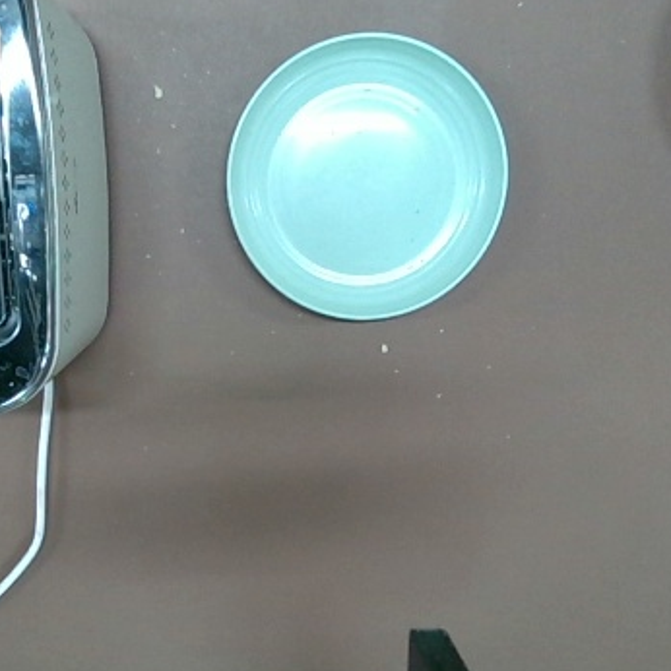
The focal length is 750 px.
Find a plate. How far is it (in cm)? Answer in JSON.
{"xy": [367, 169], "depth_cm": 54.4}
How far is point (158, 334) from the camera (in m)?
0.577
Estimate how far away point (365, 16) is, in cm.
52.9
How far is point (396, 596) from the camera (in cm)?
62.3
